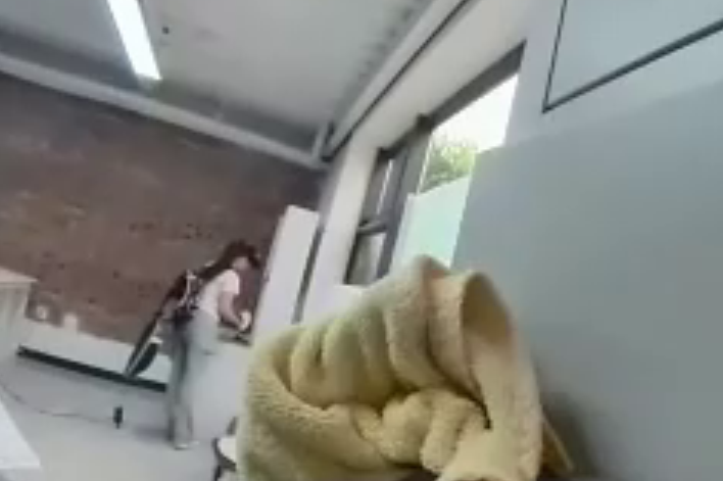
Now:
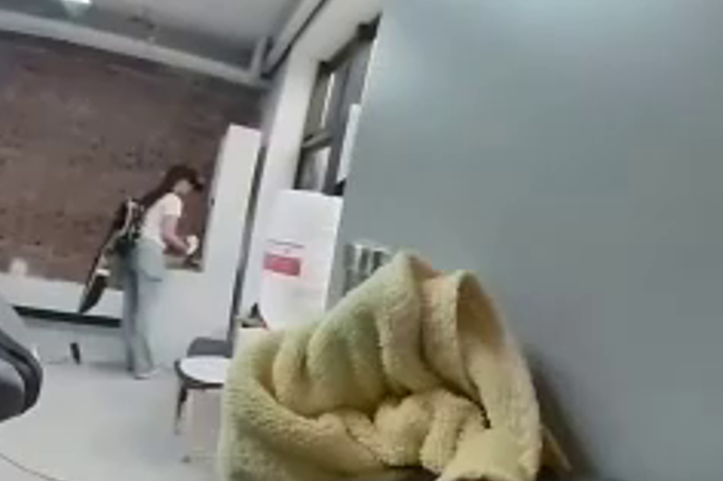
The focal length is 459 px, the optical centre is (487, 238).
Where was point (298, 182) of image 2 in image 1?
[352, 265]
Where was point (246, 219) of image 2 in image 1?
[298, 297]
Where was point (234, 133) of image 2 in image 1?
[292, 213]
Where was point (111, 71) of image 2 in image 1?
[178, 145]
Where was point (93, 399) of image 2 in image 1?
[131, 465]
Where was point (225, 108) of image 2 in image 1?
[284, 188]
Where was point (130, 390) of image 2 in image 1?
[168, 460]
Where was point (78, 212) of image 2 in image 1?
[134, 276]
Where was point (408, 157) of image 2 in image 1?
hidden
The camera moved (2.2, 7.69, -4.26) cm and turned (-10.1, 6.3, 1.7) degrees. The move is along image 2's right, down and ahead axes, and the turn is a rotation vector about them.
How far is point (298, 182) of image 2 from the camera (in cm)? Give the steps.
In image 1: (352, 265)
Lens distortion: too large to triangulate
Depth ~ 362.5 cm
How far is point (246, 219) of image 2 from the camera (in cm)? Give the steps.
In image 1: (298, 297)
Lens distortion: too large to triangulate
Depth ~ 342.3 cm
